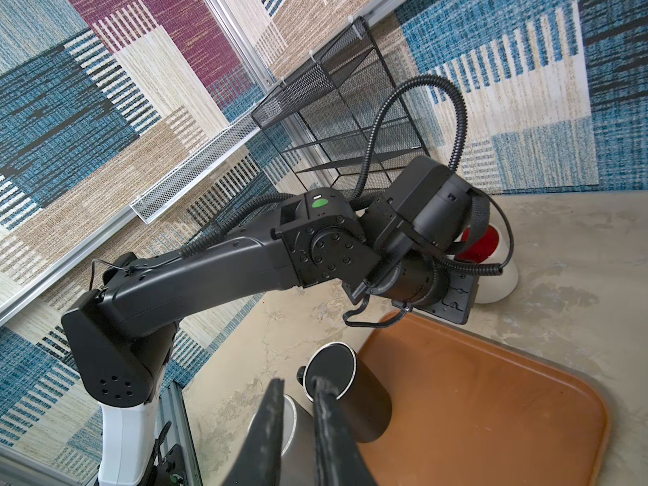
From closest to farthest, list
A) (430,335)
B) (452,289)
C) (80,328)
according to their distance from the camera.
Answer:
1. (80,328)
2. (452,289)
3. (430,335)

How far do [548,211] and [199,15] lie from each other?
88.2 centimetres

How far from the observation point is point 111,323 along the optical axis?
22.8cm

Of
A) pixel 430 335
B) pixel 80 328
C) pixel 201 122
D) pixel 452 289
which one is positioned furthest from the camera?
pixel 201 122

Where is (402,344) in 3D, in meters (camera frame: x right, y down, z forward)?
(0.119, 0.147, 0.442)

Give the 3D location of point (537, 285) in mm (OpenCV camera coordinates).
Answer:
(286, 54, 401)

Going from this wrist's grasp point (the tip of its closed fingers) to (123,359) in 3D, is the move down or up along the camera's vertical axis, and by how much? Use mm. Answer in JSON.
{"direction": "down", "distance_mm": 47}

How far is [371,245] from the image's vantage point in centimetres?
24.6

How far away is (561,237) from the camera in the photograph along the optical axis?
433 mm

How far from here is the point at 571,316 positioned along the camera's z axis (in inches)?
13.97

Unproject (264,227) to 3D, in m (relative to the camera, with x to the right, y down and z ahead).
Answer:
(-0.053, -0.012, 0.232)

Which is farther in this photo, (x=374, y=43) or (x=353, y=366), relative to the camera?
(x=374, y=43)

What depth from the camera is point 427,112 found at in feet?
1.876

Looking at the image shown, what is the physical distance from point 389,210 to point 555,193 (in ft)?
1.438

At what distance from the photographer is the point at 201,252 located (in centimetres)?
22.9

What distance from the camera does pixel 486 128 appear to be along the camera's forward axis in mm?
524

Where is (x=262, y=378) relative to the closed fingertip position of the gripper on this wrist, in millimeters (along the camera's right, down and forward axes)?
(-118, 211, 460)

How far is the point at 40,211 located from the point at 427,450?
816 mm

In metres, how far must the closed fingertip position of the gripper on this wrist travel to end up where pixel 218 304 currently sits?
0.168

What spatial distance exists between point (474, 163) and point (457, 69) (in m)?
0.176

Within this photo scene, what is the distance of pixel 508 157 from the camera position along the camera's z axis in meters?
0.533

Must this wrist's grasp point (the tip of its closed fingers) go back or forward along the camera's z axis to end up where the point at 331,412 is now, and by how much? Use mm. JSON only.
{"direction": "back", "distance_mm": 18}

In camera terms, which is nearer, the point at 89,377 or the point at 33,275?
the point at 89,377

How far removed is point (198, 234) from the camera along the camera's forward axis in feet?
2.406

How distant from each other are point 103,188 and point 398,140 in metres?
0.701

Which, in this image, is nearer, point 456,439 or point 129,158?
point 456,439

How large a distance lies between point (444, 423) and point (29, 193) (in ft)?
2.773
